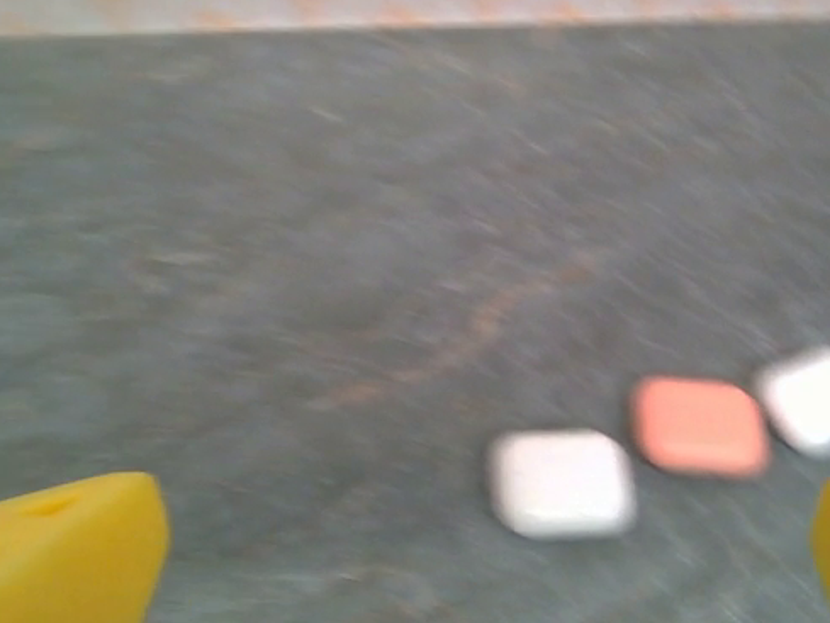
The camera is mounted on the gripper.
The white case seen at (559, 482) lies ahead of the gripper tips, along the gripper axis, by 0.151 m.
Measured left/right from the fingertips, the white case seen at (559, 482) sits 0.031 m right.
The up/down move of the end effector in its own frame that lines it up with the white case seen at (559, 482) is 0.141 m down.
